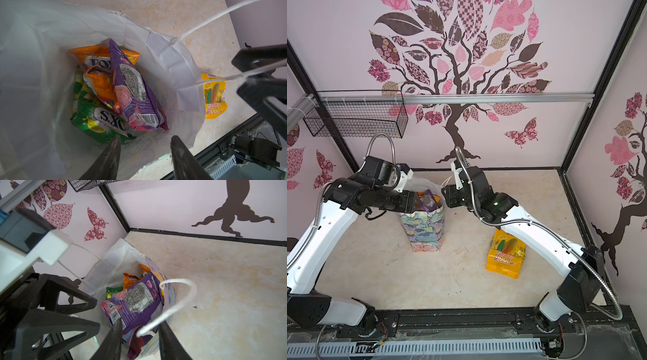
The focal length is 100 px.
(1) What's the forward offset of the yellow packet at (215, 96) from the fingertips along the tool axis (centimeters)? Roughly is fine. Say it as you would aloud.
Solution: Twenty-seven centimetres
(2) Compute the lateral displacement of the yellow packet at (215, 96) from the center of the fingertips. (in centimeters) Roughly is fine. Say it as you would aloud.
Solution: Right twenty-eight centimetres
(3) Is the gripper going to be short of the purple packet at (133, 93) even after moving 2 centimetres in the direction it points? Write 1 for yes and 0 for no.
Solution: 1
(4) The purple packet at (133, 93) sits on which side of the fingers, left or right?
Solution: Left
